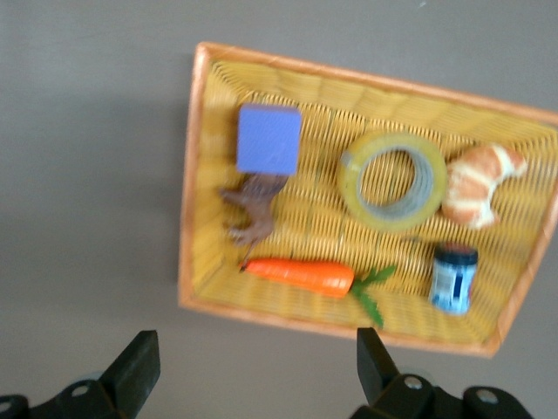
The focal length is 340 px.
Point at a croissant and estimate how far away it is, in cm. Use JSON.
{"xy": [485, 166], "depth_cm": 35.9}
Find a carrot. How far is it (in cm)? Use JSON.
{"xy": [328, 278], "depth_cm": 41.1}
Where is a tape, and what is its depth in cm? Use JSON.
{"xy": [421, 201], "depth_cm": 36.8}
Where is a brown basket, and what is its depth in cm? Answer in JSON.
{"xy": [343, 104], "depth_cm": 36.4}
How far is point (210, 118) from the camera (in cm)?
34.0
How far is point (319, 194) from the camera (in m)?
0.41
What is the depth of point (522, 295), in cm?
38.3
